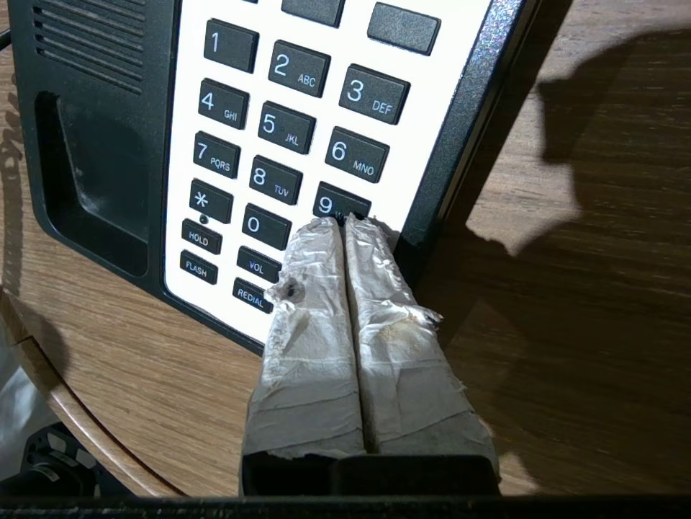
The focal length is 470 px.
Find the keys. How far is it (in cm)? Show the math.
Position in the image: (284, 137)
Endpoints: (261, 119), (312, 137)
Apparent size = √((312 - 261)² + (137 - 119)²) = 54 px
Actual size ≈ 1.4 cm
Depth = focal length · actual size / apparent size = 470 · 1.4 / 54 = 12.2 cm
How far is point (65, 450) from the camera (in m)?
0.52
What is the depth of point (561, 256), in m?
0.13
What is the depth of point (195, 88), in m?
0.12
